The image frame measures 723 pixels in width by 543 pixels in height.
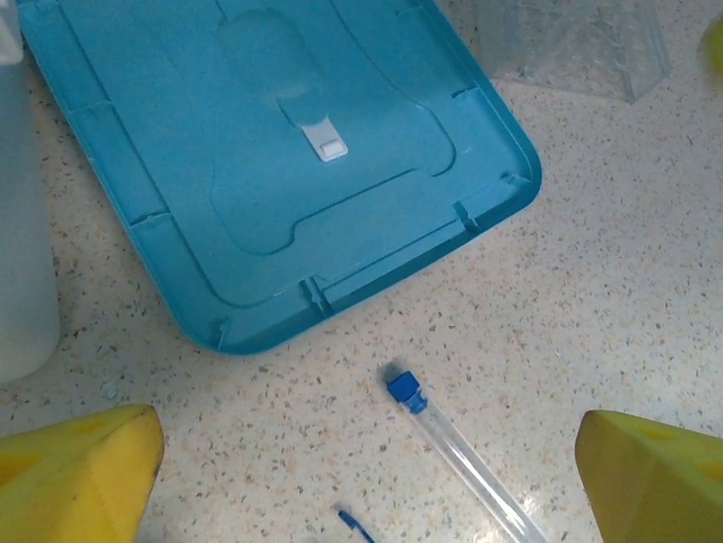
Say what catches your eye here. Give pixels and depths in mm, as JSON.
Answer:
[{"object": "blue cap", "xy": [407, 391], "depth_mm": 226}]

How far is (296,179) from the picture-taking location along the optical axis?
0.257 meters

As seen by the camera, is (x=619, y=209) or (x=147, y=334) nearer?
(x=147, y=334)

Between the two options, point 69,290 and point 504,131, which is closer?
point 69,290

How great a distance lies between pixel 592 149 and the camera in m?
0.324

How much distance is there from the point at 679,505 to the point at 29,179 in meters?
0.251

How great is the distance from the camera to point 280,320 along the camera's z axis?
23.2 centimetres

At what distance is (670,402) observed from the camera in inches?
10.77

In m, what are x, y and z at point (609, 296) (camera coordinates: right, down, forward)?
(0.163, 0.017, 0.288)

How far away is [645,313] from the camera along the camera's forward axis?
29.0cm

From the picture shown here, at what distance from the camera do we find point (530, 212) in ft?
0.965

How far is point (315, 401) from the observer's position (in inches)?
8.95

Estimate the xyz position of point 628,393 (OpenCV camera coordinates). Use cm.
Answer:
(16.5, 7.5, 26.9)

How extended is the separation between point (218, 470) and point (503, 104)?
277 millimetres

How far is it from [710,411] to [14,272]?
14.96 inches

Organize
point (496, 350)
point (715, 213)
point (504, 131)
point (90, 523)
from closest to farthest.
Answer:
point (90, 523)
point (496, 350)
point (504, 131)
point (715, 213)

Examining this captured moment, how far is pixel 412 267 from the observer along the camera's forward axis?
252 millimetres

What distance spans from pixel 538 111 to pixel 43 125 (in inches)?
12.55
